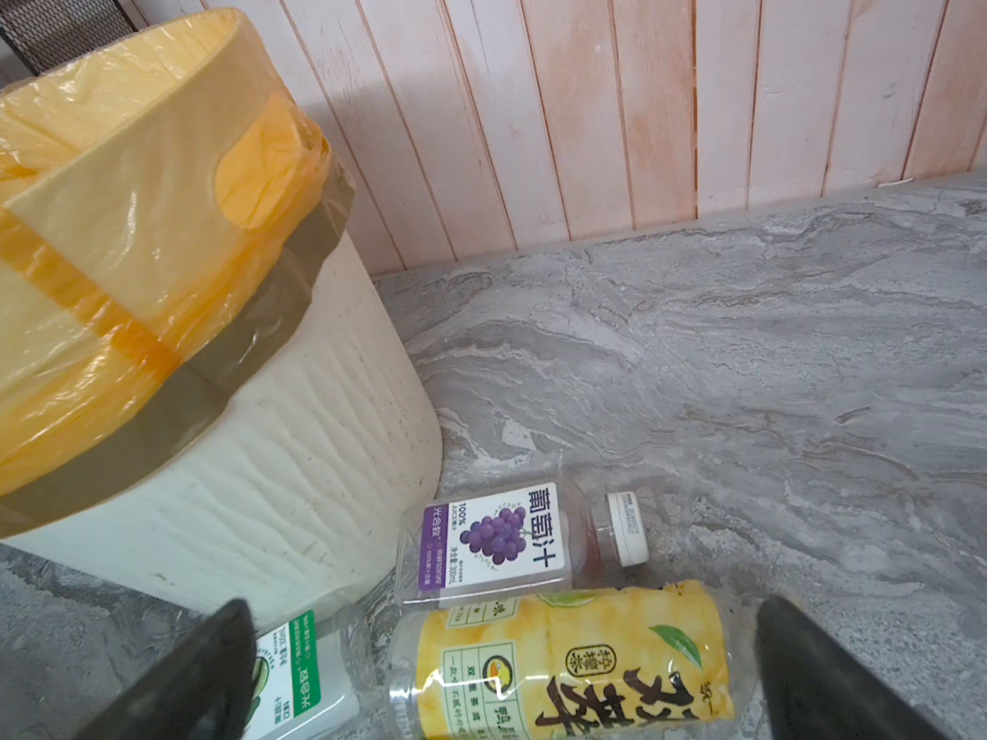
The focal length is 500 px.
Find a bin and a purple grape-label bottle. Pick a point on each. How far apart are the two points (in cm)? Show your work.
Bin: at (299, 459), depth: about 26.5 cm
Purple grape-label bottle: at (495, 531), depth: about 31.8 cm
Offset across the image: about 11.6 cm
Depth offset = 31.8 - 26.5 = 5.3 cm
Distance = sqrt(offset across the image^2 + depth offset^2) = sqrt(11.6^2 + 5.3^2) = 12.8 cm
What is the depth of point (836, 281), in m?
0.414
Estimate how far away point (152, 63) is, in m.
0.321
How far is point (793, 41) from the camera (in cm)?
42.6
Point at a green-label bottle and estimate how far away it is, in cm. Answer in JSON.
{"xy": [286, 676], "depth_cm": 29.8}
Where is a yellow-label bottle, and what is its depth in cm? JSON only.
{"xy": [568, 663], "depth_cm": 24.3}
